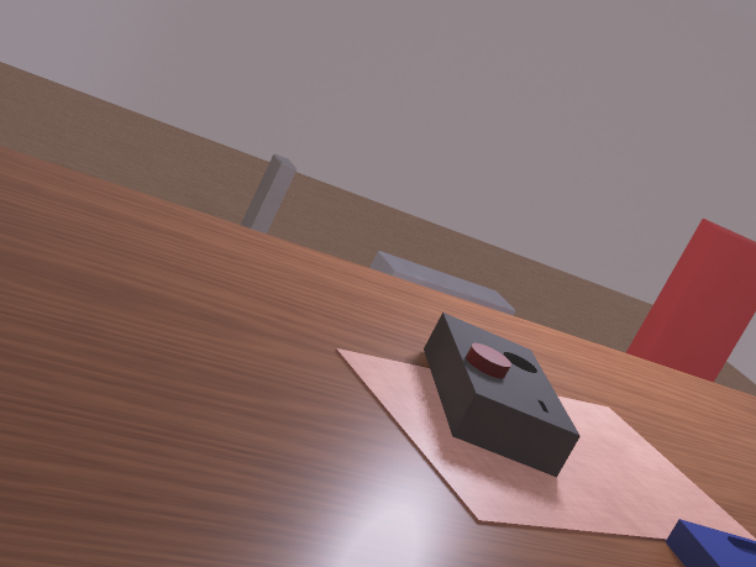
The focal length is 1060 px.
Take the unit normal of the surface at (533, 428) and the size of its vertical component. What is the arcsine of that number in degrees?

around 0°

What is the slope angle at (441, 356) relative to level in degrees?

around 90°

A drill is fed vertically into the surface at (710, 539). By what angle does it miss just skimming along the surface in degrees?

around 90°

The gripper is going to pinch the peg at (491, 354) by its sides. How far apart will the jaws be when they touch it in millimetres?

around 42 millimetres

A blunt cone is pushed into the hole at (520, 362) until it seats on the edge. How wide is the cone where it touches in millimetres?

around 39 millimetres

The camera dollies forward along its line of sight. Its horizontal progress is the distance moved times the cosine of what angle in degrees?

around 15°

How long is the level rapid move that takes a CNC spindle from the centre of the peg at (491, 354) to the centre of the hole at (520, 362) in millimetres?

around 77 millimetres

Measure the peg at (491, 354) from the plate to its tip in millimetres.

around 13 millimetres

